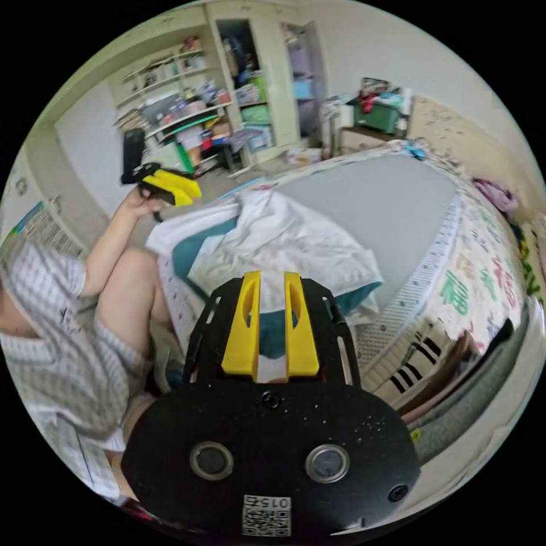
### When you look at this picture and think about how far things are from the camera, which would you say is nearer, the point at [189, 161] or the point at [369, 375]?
point at [369, 375]

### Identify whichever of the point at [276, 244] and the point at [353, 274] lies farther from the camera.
point at [276, 244]

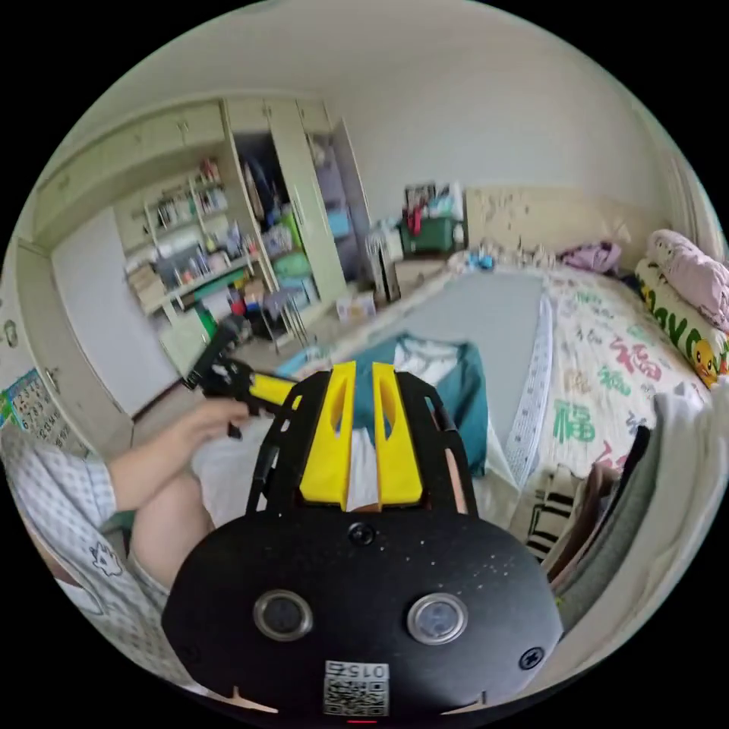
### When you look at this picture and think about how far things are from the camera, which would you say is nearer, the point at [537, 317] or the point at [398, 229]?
point at [537, 317]

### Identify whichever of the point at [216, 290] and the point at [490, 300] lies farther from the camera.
point at [216, 290]

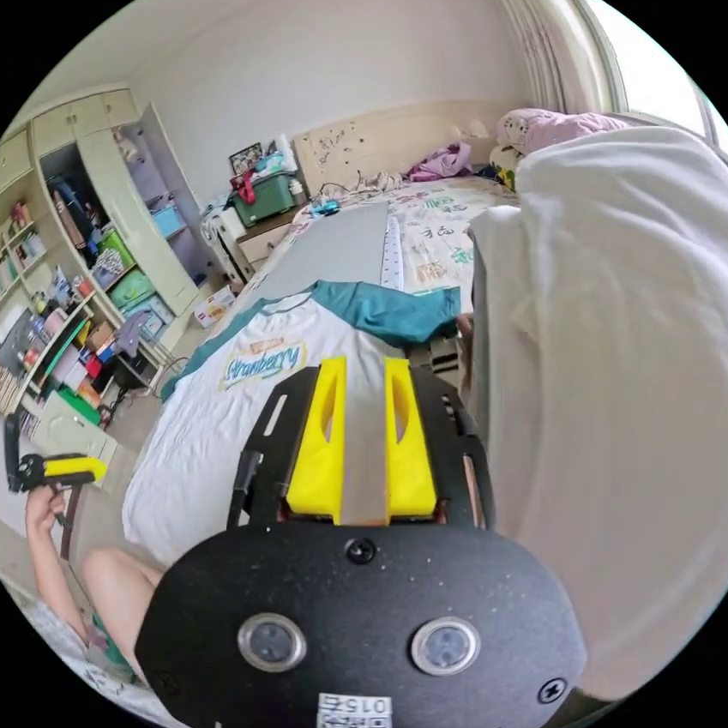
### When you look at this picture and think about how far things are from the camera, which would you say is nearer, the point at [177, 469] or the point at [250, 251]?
point at [177, 469]

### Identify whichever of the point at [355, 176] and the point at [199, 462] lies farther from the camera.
point at [355, 176]

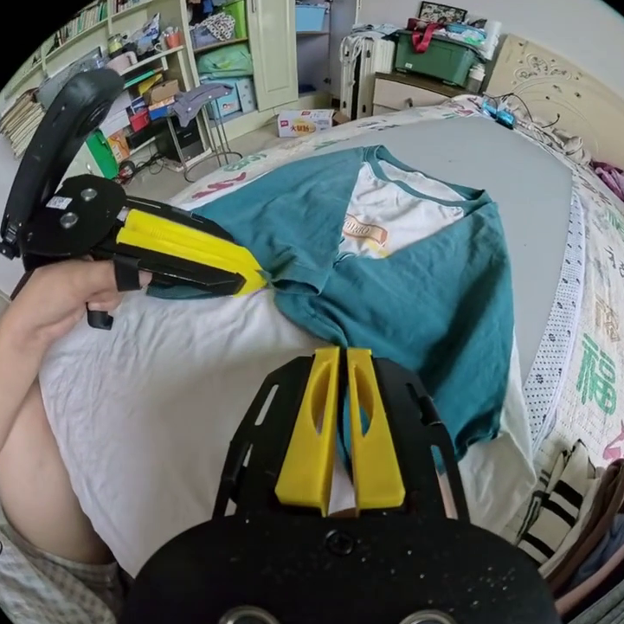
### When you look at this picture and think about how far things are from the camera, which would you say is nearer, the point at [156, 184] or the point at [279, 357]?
point at [279, 357]

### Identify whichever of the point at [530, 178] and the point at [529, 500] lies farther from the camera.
point at [530, 178]

